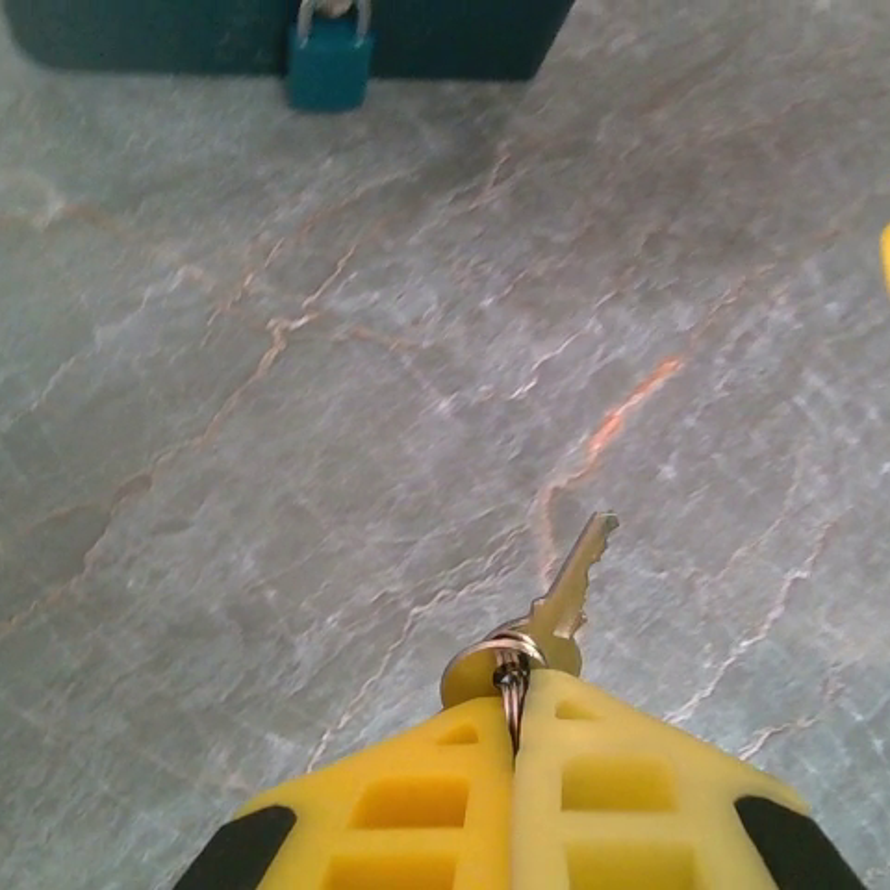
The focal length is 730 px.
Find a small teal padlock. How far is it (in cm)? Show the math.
Position in the image: (332, 45)
Endpoints: (288, 56), (369, 56)
Apparent size = 369 - 288 = 81 px
Actual size: about 2.4 cm
Depth = focal length * actual size / apparent size = 730 * 2.4 / 81 = 21.6 cm
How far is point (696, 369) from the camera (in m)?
0.26
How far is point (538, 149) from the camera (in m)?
0.26
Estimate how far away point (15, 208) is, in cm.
19.4
